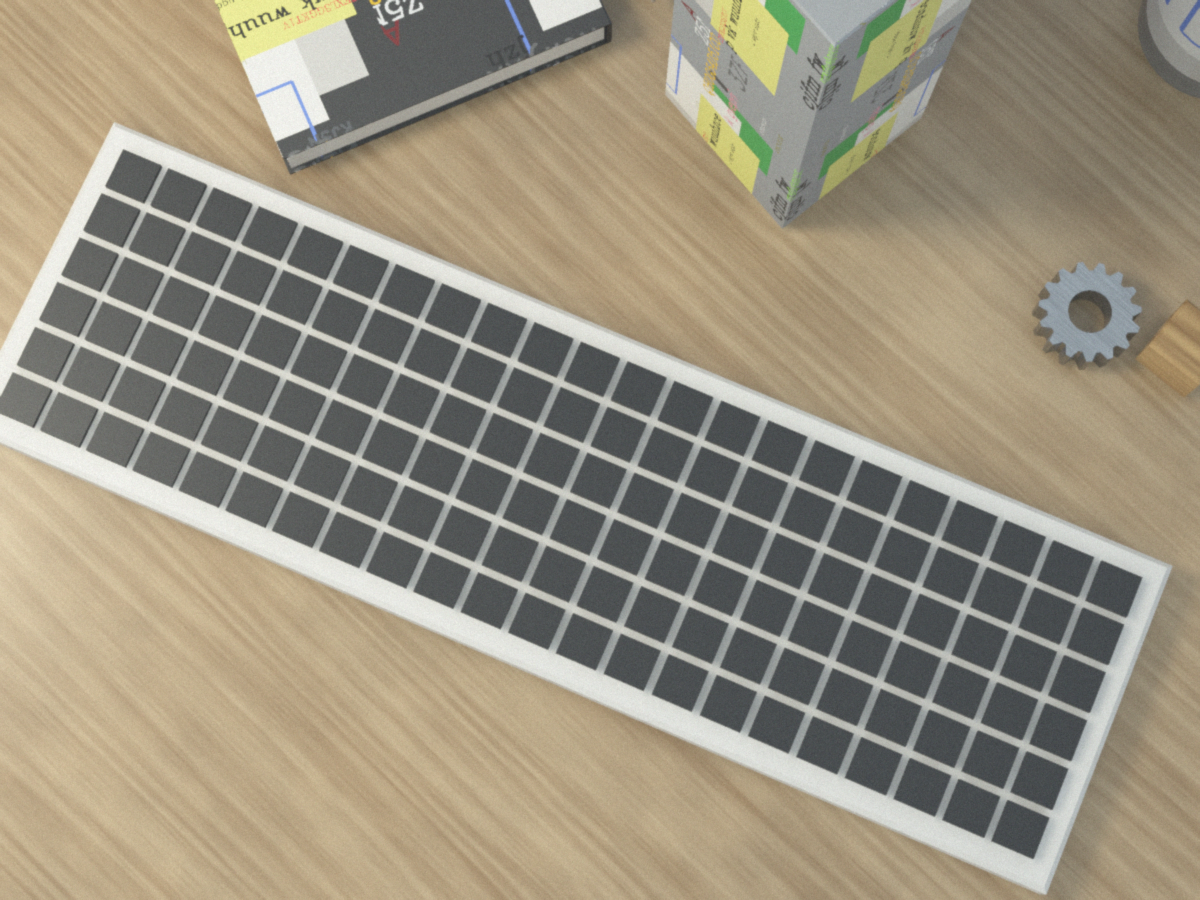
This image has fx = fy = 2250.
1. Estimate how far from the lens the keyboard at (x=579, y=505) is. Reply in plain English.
The camera sees the keyboard at (x=579, y=505) at a depth of 83 cm.
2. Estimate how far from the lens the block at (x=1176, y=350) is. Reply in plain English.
The camera sees the block at (x=1176, y=350) at a depth of 84 cm.
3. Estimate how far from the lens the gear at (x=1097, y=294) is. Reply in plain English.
The camera sees the gear at (x=1097, y=294) at a depth of 86 cm.
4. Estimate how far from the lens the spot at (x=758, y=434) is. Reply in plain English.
The camera sees the spot at (x=758, y=434) at a depth of 84 cm.
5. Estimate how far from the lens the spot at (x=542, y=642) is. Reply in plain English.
The camera sees the spot at (x=542, y=642) at a depth of 82 cm.
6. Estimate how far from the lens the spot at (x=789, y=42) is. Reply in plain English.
The camera sees the spot at (x=789, y=42) at a depth of 72 cm.
